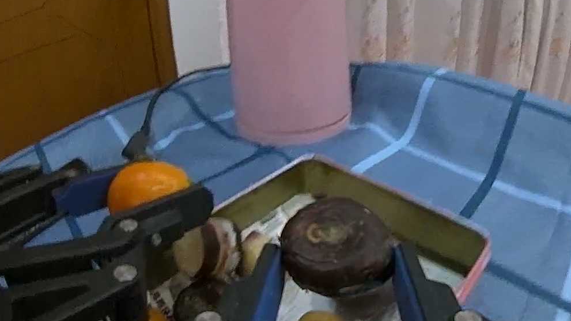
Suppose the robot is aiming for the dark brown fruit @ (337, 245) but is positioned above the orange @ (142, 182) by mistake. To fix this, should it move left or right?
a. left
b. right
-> b. right
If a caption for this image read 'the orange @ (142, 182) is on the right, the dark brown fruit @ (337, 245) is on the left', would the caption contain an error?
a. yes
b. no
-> a. yes
